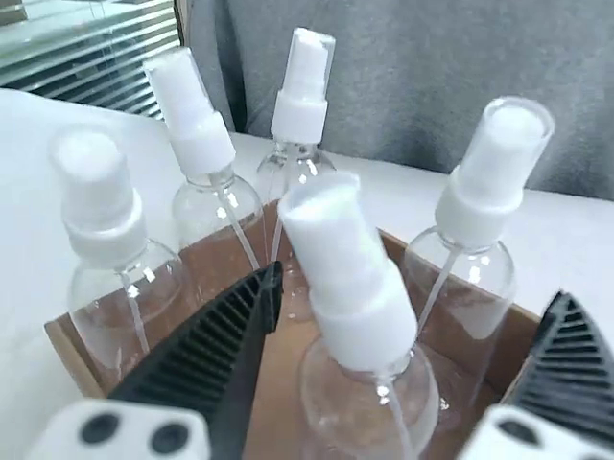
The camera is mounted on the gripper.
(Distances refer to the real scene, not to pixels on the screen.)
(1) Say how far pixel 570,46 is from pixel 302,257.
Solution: Approximately 32.1 cm
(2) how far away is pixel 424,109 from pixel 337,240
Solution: Approximately 32.6 cm
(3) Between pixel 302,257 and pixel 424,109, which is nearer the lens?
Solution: Pixel 302,257
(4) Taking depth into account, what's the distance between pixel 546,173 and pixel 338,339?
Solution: Approximately 34.7 cm
